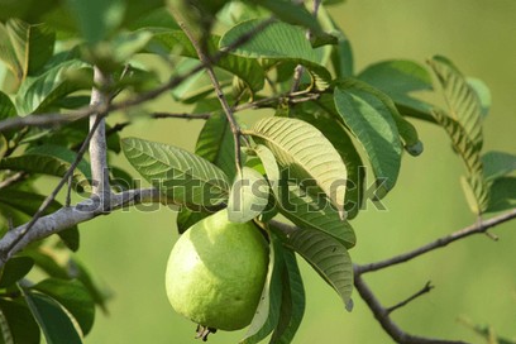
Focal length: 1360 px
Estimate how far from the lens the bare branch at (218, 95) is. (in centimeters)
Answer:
Approx. 92.1 centimeters.
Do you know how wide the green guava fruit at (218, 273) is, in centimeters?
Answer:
Approx. 6.3 centimeters.
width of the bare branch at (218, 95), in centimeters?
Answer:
Approx. 0.5 centimeters.
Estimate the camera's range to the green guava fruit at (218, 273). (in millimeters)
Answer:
Approx. 882 millimeters.
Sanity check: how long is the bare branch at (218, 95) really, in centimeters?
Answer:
Approx. 10.8 centimeters.
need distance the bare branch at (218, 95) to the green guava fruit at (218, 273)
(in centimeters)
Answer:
Approx. 12.5 centimeters.
